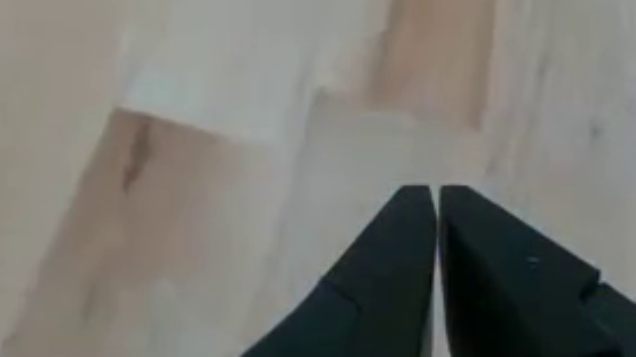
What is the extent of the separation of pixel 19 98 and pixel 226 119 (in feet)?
0.155

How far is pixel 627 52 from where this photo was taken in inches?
8.27

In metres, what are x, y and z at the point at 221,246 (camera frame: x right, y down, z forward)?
(-0.020, 0.014, 0.166)

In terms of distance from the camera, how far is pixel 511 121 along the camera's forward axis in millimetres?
193

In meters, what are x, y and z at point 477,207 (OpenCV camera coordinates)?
(0.020, 0.004, 0.096)

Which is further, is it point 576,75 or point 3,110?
point 576,75

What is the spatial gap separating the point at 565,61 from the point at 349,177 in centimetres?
7.5

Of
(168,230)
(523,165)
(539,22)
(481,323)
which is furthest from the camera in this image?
(539,22)

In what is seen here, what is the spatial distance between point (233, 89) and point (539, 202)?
0.080 metres

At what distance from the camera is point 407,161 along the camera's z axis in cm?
18.3

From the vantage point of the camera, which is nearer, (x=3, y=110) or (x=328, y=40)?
(x=3, y=110)

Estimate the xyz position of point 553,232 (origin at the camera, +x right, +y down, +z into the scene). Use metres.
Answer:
(0.056, 0.013, 0.179)

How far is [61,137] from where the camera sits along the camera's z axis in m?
0.172

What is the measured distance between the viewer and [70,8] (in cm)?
18.9

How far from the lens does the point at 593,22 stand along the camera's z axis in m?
0.214

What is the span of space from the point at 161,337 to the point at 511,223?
8.9 cm

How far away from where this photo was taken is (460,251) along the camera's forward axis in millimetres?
87

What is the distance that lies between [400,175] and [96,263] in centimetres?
7.1

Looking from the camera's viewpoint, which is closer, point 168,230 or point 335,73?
point 168,230

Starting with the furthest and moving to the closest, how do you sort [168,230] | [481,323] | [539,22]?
[539,22] → [168,230] → [481,323]

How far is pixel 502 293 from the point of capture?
0.241 feet

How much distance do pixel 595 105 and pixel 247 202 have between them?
0.099 m

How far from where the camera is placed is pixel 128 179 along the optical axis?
170 mm
